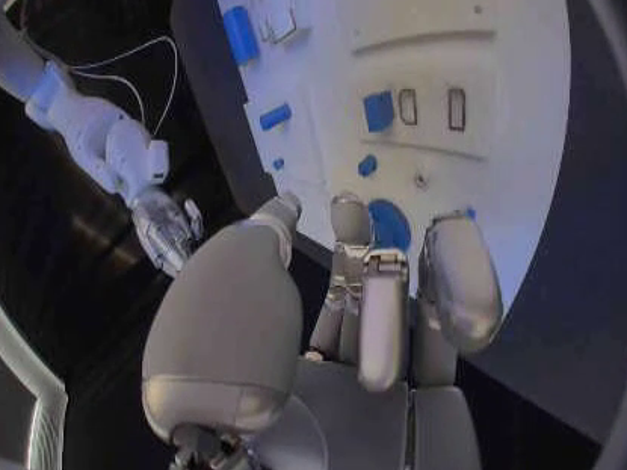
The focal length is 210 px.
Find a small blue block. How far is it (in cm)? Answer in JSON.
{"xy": [379, 111], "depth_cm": 13.4}
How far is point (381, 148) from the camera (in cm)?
17.7
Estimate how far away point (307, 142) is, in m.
0.241
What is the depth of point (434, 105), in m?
0.116
